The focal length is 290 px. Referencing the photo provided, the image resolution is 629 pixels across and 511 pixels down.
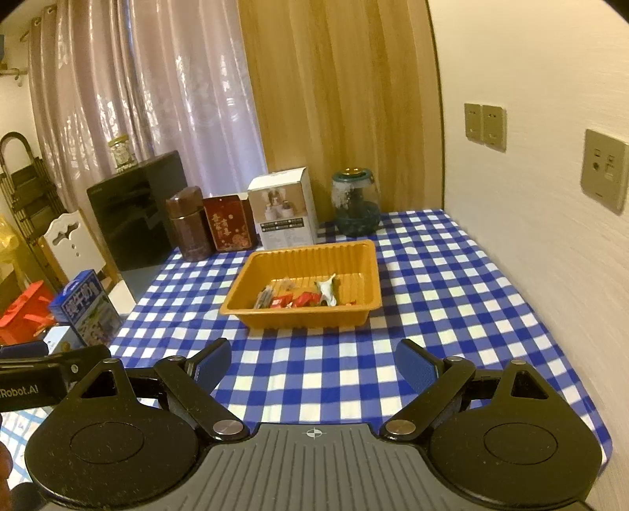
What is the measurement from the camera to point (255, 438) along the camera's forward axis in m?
0.05

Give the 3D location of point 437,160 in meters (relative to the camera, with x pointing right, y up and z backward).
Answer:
(0.363, 0.327, -0.767)

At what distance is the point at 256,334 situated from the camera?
524 millimetres

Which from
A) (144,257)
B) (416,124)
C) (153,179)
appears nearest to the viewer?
(416,124)

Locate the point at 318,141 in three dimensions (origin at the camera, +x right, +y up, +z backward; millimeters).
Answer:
(12, 354, -745)

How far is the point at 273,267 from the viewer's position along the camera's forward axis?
25.89 inches

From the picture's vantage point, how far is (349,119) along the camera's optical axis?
712mm

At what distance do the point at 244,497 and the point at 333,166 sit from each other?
819 mm

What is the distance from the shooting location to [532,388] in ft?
0.21

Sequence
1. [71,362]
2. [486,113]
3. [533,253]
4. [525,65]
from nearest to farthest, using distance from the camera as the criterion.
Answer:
1. [71,362]
2. [525,65]
3. [533,253]
4. [486,113]

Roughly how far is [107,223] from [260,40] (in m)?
0.87

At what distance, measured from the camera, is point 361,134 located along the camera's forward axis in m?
0.73

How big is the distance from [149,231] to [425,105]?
1.01m

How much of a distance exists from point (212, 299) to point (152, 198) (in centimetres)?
53.1

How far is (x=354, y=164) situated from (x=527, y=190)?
48.2 cm

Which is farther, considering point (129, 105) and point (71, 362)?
point (129, 105)

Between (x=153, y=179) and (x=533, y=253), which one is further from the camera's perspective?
(x=153, y=179)

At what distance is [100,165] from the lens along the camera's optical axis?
1513mm

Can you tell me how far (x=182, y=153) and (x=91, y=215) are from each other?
3.013 ft

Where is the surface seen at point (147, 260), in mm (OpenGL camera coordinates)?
(-660, 48, -1031)

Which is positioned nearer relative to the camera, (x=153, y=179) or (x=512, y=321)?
(x=512, y=321)

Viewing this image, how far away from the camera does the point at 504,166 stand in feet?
1.55

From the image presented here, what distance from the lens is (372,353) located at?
445 millimetres
